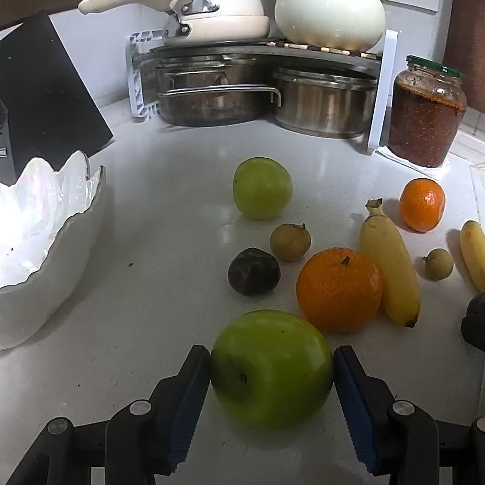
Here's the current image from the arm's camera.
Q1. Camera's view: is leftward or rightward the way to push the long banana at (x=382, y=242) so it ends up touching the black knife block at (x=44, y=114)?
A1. leftward

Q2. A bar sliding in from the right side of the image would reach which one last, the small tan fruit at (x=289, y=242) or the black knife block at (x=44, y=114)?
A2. the black knife block

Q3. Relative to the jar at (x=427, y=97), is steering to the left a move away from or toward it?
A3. away from

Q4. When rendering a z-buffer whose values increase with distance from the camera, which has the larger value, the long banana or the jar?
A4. the jar

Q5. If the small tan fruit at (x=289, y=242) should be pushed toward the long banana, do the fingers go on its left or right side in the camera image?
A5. left

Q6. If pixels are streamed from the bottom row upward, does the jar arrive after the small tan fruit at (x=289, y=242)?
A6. yes

